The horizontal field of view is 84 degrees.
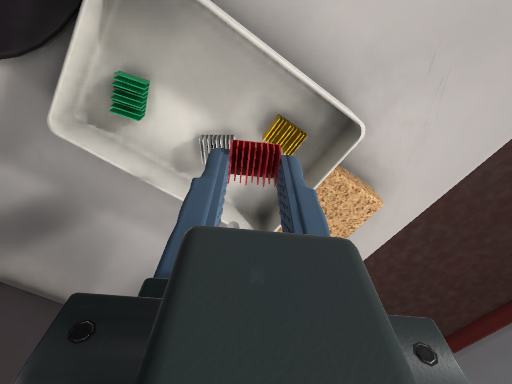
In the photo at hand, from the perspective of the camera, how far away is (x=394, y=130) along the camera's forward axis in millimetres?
237

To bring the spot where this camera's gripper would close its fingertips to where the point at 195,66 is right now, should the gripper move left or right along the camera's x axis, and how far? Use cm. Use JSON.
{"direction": "left", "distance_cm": 4.3}

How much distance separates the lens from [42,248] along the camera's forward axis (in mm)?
305

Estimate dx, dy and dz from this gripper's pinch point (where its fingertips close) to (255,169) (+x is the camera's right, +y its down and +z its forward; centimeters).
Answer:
(0.1, 0.3, 0.5)

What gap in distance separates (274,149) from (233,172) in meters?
0.031

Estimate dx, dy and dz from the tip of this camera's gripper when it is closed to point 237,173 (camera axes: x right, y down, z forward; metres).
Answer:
(-0.010, 0.005, 0.006)

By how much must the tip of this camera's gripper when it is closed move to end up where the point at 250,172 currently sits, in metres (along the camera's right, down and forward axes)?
(-0.002, 0.004, 0.006)

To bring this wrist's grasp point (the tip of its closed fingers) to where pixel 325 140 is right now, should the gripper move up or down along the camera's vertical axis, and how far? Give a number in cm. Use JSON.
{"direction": "up", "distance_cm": 2.7}

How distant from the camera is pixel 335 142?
231 mm

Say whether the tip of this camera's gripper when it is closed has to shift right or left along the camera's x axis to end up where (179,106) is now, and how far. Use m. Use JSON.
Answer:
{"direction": "left", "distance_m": 0.058}

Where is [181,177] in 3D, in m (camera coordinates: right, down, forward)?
(-0.065, -0.013, 0.251)

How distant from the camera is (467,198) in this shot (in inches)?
45.96

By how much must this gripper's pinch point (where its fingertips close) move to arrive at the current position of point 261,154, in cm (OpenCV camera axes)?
(0.4, -0.4, -1.1)

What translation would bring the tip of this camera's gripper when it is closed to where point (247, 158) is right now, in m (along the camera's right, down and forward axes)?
(-0.004, -0.004, 0.001)

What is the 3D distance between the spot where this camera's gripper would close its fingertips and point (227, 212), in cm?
9.6

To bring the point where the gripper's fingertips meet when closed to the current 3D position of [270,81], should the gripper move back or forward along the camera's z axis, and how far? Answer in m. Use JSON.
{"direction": "forward", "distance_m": 0.046}

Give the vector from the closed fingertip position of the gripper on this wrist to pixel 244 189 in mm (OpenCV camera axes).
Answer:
(-9, 14, 95)

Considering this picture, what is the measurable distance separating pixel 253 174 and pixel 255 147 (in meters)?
0.017

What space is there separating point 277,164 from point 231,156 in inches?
1.04

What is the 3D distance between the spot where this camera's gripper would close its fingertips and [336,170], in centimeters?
8.8
